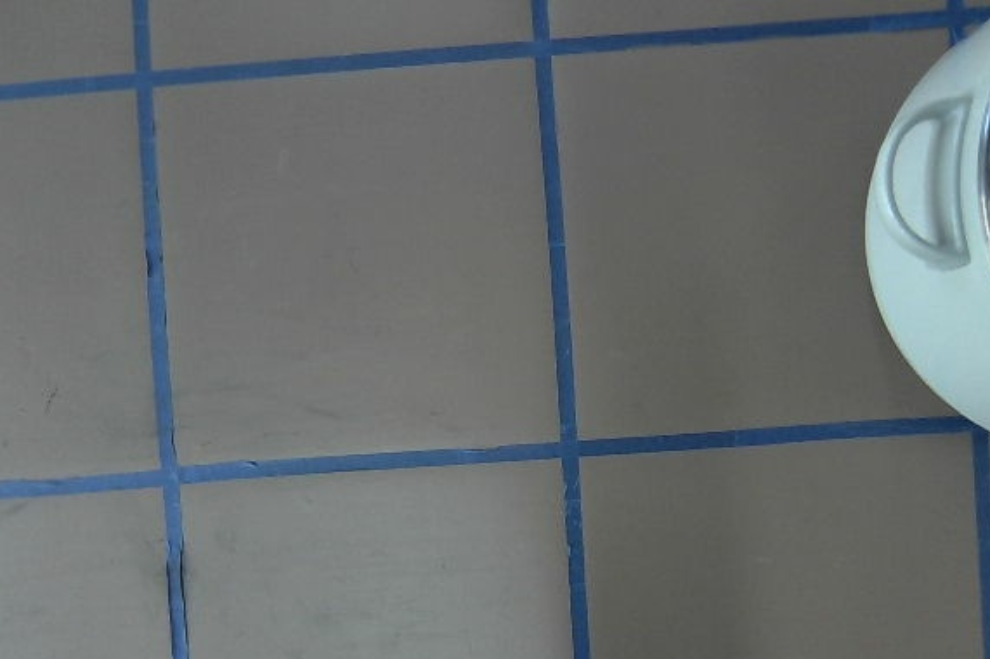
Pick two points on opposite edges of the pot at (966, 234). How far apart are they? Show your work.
Physical span ≈ 18.3 cm
Edge pixels: (966, 40), (966, 415)
Apparent span = 415 - 40 = 375 px
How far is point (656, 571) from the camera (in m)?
0.470
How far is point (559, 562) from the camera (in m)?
0.472
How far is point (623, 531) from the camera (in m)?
0.471
